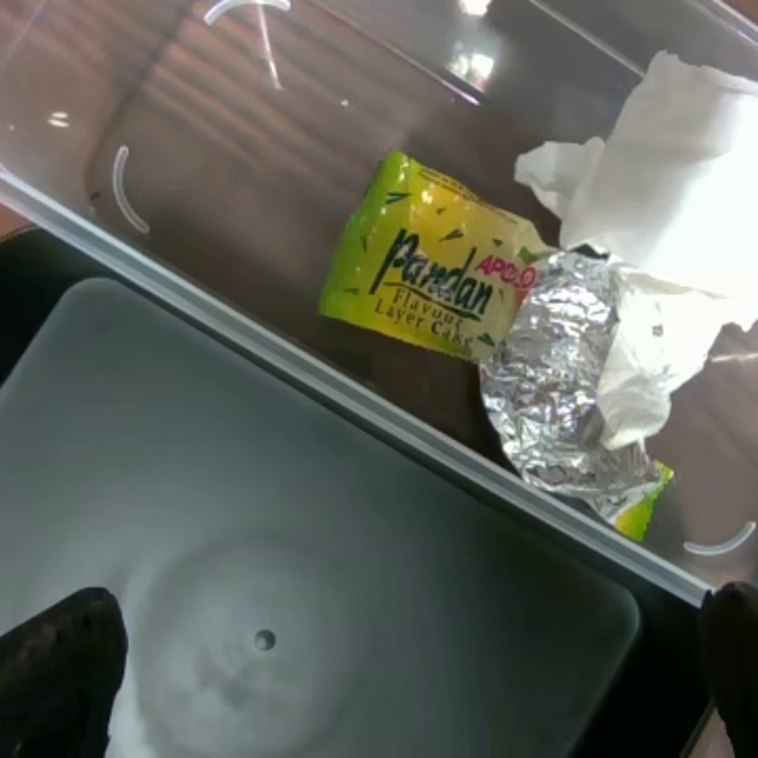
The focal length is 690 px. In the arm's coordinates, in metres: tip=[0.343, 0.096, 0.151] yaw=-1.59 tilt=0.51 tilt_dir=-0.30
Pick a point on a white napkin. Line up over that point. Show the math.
White napkin: pixel (685, 201)
Going straight down, the gripper lands at: (345, 487)
Offset right in the picture ≈ 0.095 m
Offset up in the picture ≈ 0.091 m
Picture right, in the arm's axes = (cos(yaw), sin(yaw)) = (cos(-1.59), sin(-1.59)) = (-0.019, -1.000)
Picture up, in the arm's axes = (-sin(yaw), cos(yaw)) = (1.000, -0.019)
Move = offset right × picture right + offset up × picture up = 0.095 × (-0.019, -1.000) + 0.091 × (1.000, -0.019) = (0.089, -0.097) m
Goal = tip + move = (0.343, 0.096) + (0.089, -0.097) = (0.432, -0.001) m
Distance to move = √(0.089² + (-0.097)²) = 0.132 m
Lined up before the move (within 0.02 m)? 0.132 ≥ 0.02, so no
